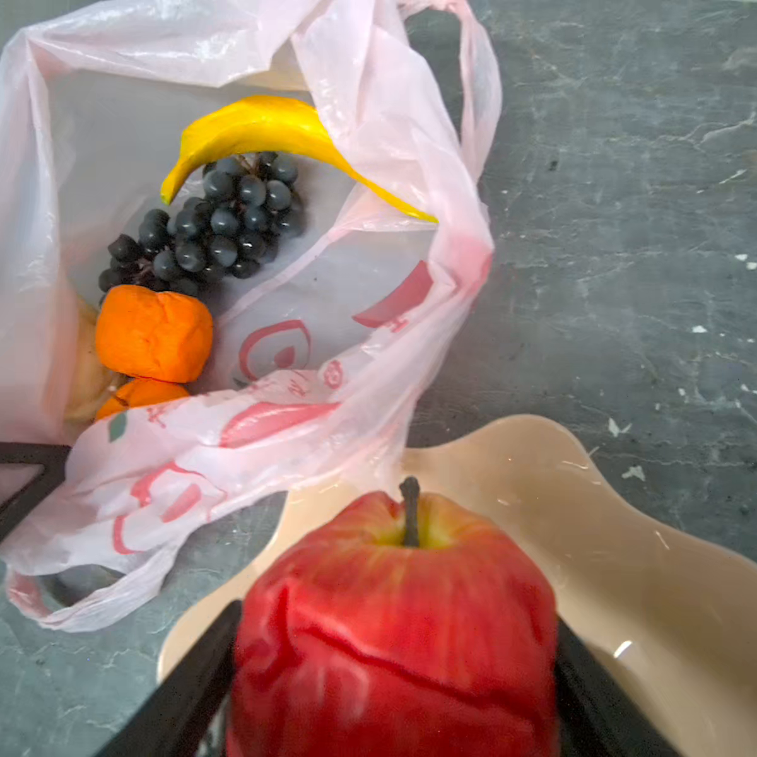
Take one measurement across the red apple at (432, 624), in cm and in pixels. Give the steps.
Real span ≈ 5.7 cm
Opposite edges: (241, 624), (556, 624)
Span in pixels = 556 − 241 = 315 px
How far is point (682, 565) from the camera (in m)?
0.165
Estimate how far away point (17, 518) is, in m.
0.212
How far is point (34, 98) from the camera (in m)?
0.205
